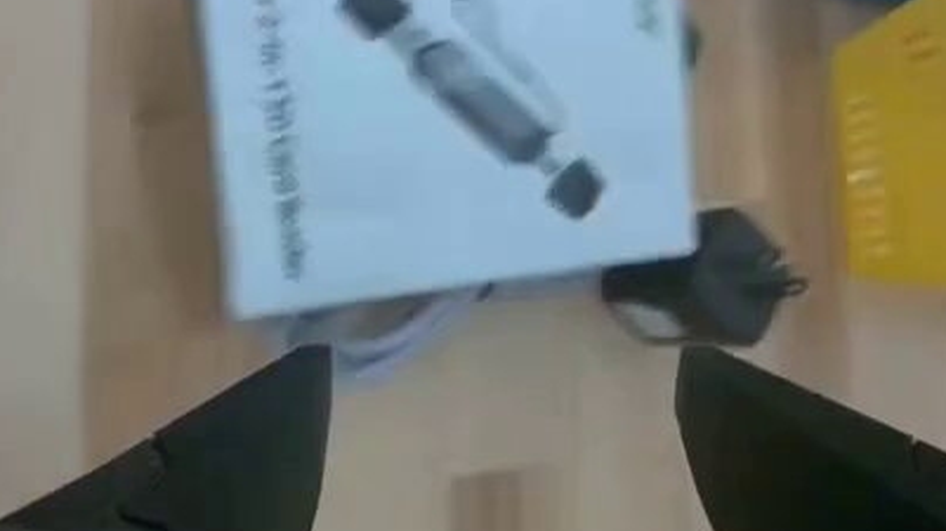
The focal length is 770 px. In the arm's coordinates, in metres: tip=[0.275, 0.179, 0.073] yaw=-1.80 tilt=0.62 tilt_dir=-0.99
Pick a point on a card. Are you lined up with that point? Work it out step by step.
Card: at (444, 107)
Where the gripper would land if it went straight down: (309, 339)
Error right in the picture ≈ 0.018 m
Error up in the picture ≈ 0.054 m
Picture right, in the arm's axes = (cos(yaw), sin(yaw)) = (cos(-1.80), sin(-1.80)) = (-0.227, -0.974)
Picture up, in the arm's axes = (-sin(yaw), cos(yaw)) = (0.974, -0.227)
Move = error right · picture right + error up · picture up = 0.018 · (-0.227, -0.974) + 0.054 · (0.974, -0.227) = (0.049, -0.030) m
New position = tip + move = (0.275, 0.179) + (0.049, -0.030) = (0.324, 0.149) m
Distance to move = √(0.049² + (-0.030)²) = 0.057 m
Lined up (within 0.02 m)? 0.057 ≥ 0.02, so no
